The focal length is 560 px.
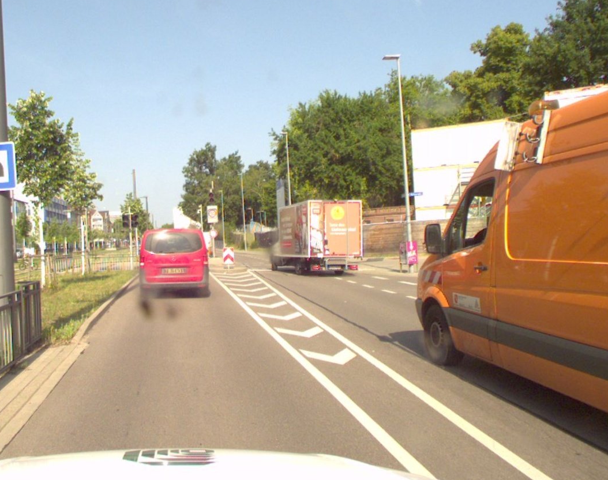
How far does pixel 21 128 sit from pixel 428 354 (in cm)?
1377

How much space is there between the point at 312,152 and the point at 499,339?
168ft

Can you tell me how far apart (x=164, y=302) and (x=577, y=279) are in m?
10.4

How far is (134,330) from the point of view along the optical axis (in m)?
9.13

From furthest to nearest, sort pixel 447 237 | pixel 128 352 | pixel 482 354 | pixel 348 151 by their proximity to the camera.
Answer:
pixel 348 151 → pixel 128 352 → pixel 447 237 → pixel 482 354

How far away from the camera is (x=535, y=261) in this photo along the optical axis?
5.17m

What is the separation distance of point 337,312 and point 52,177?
31.9 ft

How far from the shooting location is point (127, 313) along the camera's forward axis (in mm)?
11271

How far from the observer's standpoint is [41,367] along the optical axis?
632 centimetres

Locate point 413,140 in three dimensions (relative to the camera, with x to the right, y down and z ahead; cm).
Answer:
(723, -714, 4391)

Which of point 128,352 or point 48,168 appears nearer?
point 128,352

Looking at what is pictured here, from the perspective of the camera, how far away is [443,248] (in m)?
6.68

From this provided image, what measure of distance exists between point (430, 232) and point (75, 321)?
6.12m

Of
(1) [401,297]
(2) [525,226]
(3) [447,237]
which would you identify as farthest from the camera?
(1) [401,297]

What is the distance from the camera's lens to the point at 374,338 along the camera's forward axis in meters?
8.70

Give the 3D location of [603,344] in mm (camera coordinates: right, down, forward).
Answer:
(1925, 706, 4473)

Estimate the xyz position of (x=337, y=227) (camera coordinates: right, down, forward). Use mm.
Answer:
(1010, -496, 23050)

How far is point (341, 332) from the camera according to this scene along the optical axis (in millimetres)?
9264

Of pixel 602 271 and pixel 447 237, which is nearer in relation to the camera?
pixel 602 271

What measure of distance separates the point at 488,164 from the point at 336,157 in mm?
52630

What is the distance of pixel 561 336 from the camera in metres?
4.89

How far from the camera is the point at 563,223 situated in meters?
4.89

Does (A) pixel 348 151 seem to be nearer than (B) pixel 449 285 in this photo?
No
